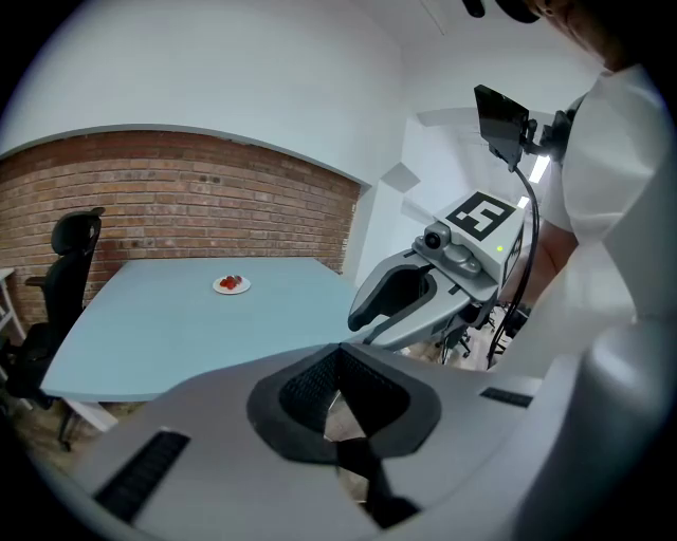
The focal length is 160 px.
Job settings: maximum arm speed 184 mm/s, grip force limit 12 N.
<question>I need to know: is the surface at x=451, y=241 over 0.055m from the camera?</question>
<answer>yes</answer>
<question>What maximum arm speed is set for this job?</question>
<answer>184 mm/s</answer>
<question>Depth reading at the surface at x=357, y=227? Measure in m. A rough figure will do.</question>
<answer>roughly 1.34m</answer>
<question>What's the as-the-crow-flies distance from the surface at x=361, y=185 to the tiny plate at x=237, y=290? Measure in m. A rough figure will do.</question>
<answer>roughly 1.22m</answer>
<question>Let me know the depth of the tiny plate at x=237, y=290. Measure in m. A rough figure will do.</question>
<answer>roughly 0.56m</answer>
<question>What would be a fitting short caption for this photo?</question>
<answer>Grippers at a light blue table with a small plate of red items.</answer>
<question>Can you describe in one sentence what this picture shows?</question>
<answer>A wide-angle view past a gripper's grey jaws shows a pale blue table with a white plate of small red items, a brick wall and black office chair behind it, and a person in white at the right beside a second gripper bearing a black-and-white marker.</answer>
